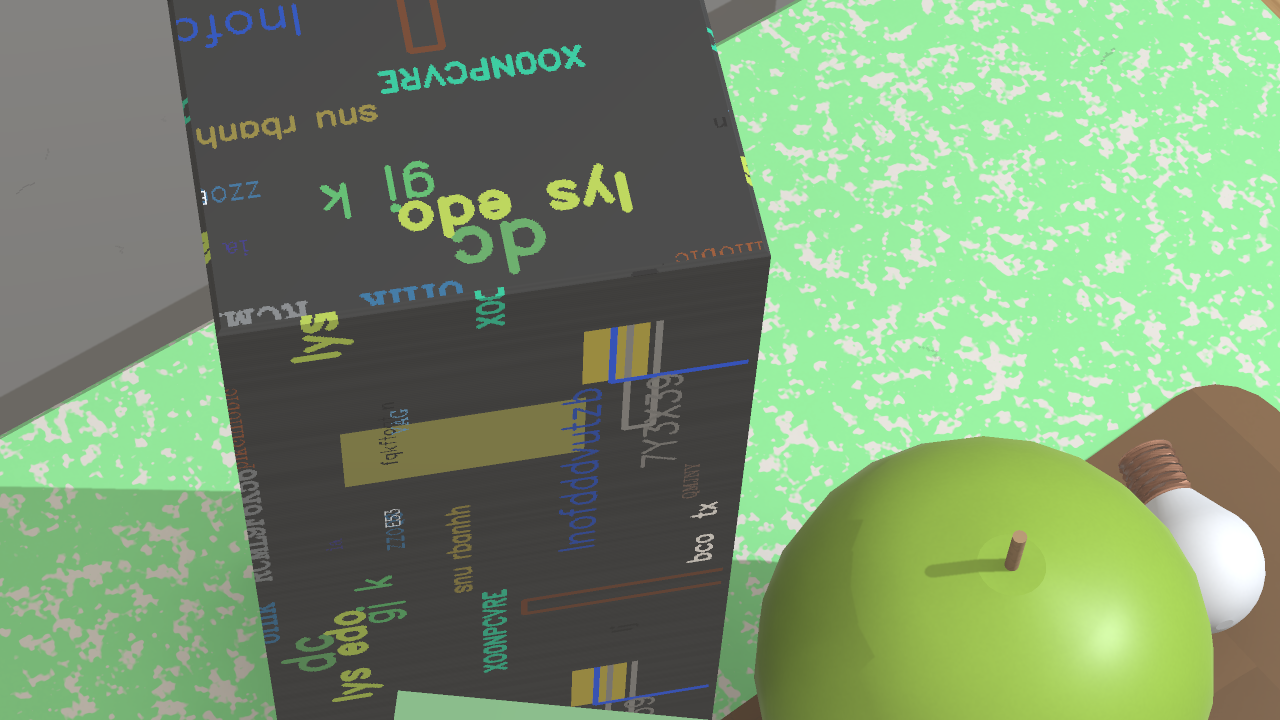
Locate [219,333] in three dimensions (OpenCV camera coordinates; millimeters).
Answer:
(-55, -3, 398)

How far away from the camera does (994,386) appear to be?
0.63 m

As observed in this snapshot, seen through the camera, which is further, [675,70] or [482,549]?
[482,549]

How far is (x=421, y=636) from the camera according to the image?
48.3 cm

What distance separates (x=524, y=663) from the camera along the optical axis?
0.50 metres

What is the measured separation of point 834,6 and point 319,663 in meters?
0.26

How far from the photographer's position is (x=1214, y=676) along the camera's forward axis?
1.968 feet

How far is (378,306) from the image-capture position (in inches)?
15.76

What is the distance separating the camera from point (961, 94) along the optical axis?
0.67 m

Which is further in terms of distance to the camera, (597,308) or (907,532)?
(907,532)

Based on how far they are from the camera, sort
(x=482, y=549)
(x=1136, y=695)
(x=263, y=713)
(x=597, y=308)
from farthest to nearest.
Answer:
(x=263, y=713) > (x=1136, y=695) > (x=482, y=549) > (x=597, y=308)

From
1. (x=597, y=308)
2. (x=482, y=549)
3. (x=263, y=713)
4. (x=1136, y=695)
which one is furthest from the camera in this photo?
(x=263, y=713)

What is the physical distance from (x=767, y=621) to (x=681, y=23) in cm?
15.5

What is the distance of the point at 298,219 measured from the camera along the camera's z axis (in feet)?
1.34

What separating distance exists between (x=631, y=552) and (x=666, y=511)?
0.50 inches

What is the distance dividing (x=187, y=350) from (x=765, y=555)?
128mm

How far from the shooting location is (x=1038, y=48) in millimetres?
681

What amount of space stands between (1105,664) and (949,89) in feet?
0.63

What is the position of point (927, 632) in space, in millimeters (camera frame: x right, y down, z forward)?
(49, 47, 520)

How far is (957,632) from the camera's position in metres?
0.52

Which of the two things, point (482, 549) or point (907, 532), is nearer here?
point (482, 549)

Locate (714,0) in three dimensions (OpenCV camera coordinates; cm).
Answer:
(1.9, -9.2, 77.3)

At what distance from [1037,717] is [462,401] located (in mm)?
142
